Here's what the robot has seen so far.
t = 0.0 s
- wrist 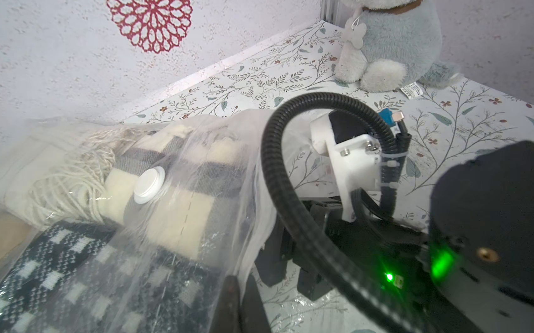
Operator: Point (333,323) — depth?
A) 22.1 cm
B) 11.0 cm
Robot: A)
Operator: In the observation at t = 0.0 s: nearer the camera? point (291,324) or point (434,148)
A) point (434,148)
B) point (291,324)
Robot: B)
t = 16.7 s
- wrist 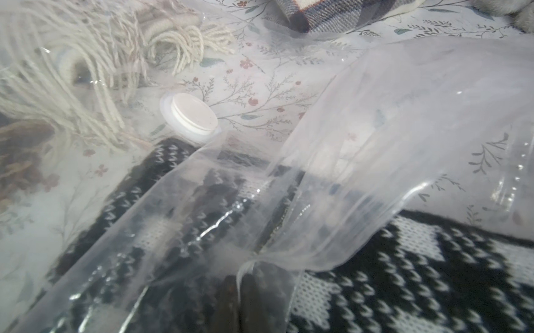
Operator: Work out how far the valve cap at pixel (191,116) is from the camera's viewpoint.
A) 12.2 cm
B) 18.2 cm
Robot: B)
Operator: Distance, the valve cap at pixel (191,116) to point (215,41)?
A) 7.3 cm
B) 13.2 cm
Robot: B)
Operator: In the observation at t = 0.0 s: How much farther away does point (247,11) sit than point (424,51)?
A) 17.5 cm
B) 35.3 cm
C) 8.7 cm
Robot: A)
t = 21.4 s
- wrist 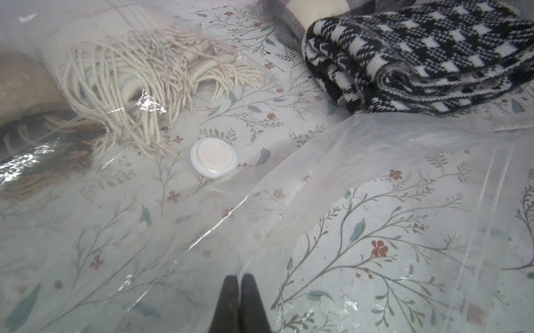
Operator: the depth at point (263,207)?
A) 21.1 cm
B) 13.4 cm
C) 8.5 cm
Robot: A)
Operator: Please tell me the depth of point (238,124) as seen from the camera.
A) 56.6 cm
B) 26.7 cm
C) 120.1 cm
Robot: B)
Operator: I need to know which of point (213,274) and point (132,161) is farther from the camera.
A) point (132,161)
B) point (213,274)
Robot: A)
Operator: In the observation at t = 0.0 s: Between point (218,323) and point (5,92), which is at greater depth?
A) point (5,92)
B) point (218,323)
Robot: A)
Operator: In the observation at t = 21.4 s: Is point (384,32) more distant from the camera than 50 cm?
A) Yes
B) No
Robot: B)
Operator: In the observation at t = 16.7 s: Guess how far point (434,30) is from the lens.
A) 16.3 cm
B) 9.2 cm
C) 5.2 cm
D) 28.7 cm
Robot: D)
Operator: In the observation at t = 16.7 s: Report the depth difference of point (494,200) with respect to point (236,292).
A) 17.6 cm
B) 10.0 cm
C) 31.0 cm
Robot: B)
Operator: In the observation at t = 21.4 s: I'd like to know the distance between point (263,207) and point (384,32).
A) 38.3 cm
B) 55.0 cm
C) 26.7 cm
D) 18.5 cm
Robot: C)
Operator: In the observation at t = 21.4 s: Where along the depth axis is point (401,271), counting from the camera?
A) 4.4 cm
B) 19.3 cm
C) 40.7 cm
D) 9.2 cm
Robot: B)
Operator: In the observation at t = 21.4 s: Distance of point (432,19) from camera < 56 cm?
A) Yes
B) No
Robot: A)
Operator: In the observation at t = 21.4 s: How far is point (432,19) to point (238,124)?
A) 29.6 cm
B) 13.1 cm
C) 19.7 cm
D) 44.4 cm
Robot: A)
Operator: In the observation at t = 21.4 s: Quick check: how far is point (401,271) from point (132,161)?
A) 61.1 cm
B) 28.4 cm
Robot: B)
